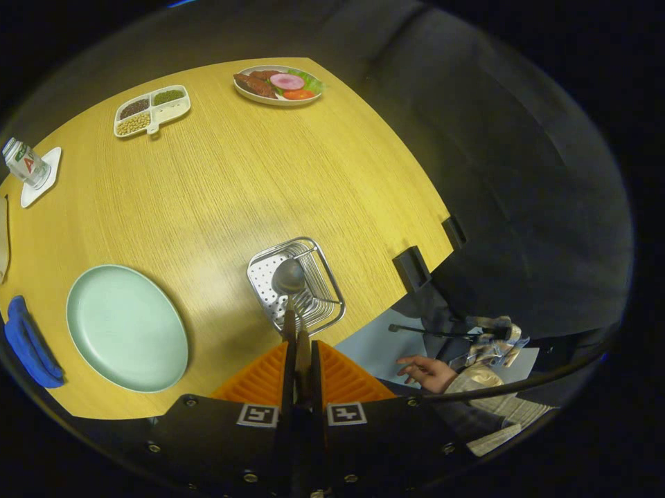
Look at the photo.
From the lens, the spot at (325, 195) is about 362mm away.
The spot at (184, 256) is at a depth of 248mm.
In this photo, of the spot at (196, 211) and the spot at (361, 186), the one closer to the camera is the spot at (196, 211).
